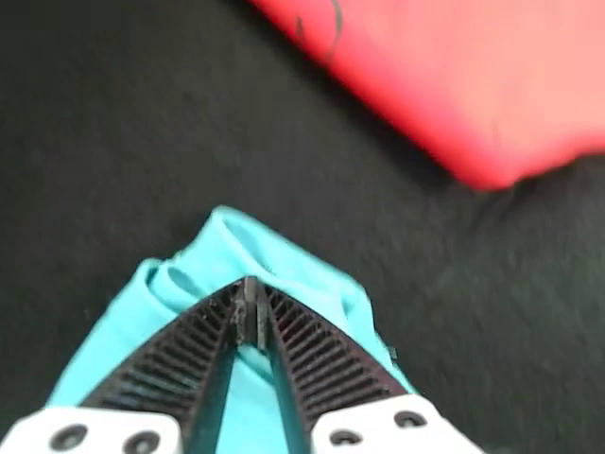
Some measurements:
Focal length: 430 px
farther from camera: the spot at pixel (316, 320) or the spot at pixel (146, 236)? The spot at pixel (146, 236).
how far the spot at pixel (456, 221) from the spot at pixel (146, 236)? 10.7 centimeters.
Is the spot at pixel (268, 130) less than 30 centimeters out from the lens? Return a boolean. True
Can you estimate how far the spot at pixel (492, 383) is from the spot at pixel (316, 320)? 7.3 centimeters.
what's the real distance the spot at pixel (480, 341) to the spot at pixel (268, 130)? 10.0 centimeters.
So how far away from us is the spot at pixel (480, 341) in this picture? 14.1 centimeters.
